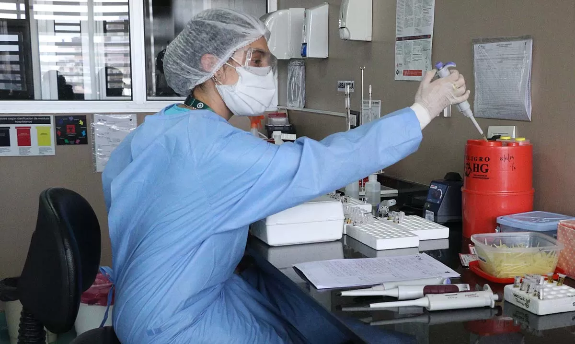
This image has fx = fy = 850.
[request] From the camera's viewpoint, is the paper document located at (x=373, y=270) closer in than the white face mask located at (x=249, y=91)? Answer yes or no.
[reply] Yes.
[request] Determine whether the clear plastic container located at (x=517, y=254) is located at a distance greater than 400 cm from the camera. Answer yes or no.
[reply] No.
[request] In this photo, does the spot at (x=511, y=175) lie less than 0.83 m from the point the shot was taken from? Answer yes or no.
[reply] No.
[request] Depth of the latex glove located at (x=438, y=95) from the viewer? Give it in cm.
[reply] 175.7 cm.
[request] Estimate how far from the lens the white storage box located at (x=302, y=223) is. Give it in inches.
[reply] 74.7 in.
